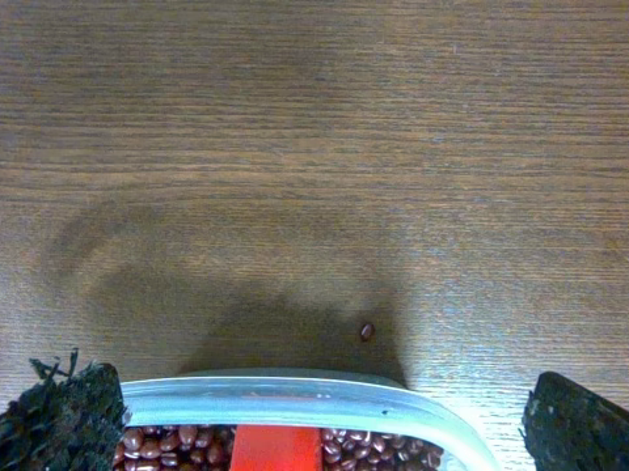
What vertical offset, in the gripper frame, lies between the orange scoop at (274,449) and the gripper's approach axis in millimetres? Leave out the unit. Count down as positive. -> +59
How much further along its pointing direction must the tool tip go to reach the level of the orange scoop at (274,449) in millimetres? Leave out the unit. -> 31
The orange scoop at (274,449) sideways from the fingers: how far in millimetres? Leave out the unit. Use signs: + is left. -> +20
